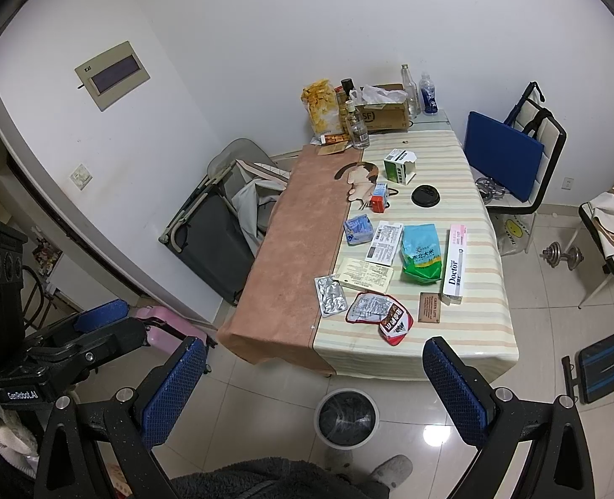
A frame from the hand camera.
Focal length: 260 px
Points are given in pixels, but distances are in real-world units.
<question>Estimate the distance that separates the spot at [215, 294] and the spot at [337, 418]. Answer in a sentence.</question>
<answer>It's about 1.007 m.</answer>
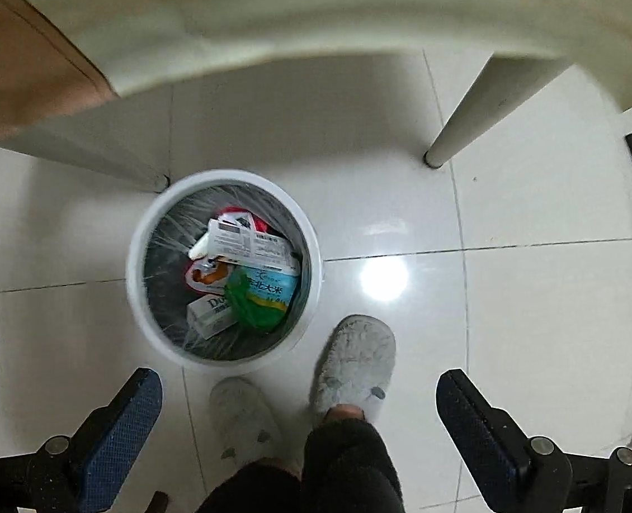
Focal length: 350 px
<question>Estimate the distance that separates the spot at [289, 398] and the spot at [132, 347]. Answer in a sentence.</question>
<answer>It's about 0.333 m.</answer>
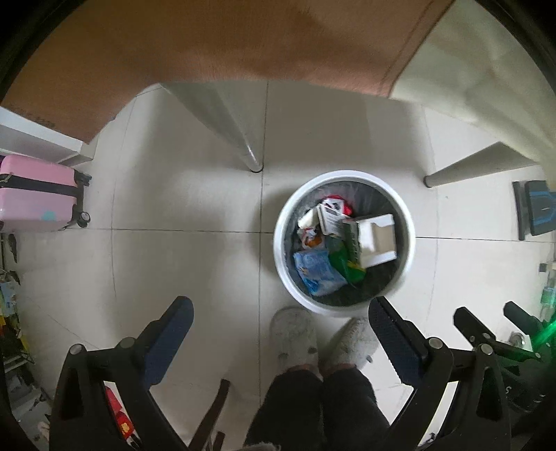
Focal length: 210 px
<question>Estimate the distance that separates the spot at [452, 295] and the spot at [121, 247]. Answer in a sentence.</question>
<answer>It's about 1.159 m.</answer>
